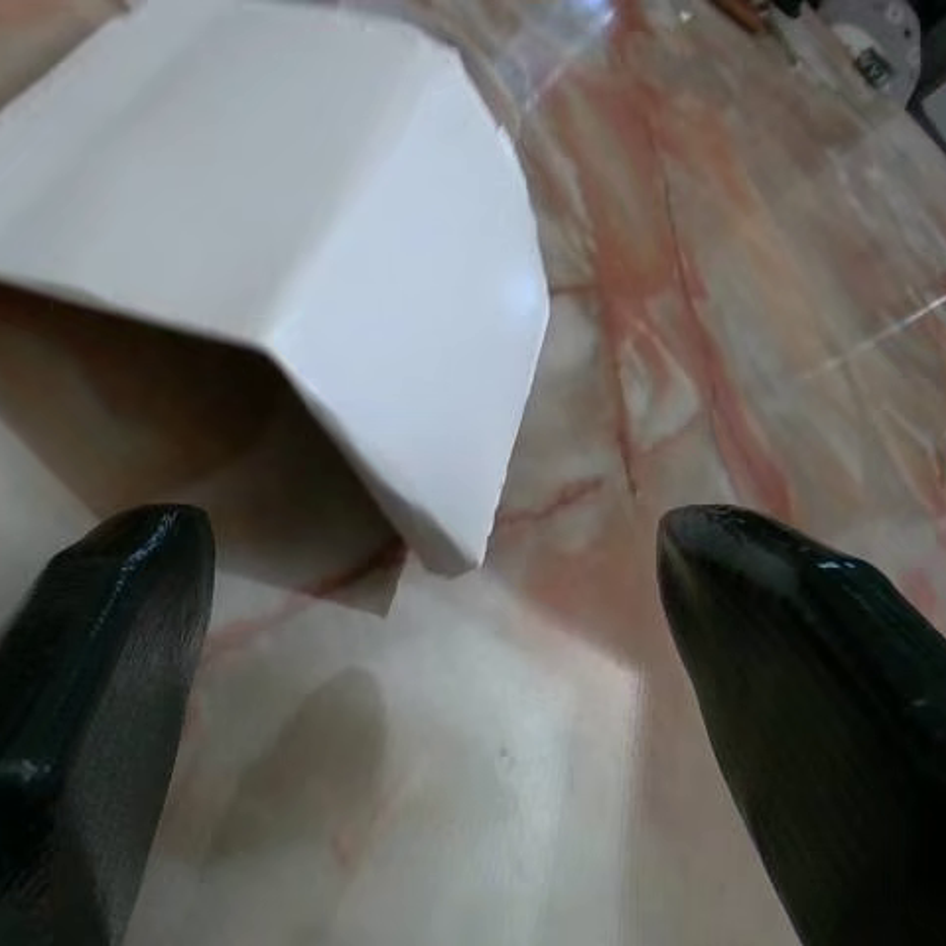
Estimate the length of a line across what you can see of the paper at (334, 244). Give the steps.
Actual size ≈ 10.4 cm
Edge pixels: (48, 75), (536, 364)
Size in pixels = √((536 - 48)² + (364 - 75)²) = 567 px
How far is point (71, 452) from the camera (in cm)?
11.4
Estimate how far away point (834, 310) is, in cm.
32.8
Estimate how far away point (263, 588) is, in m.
0.120
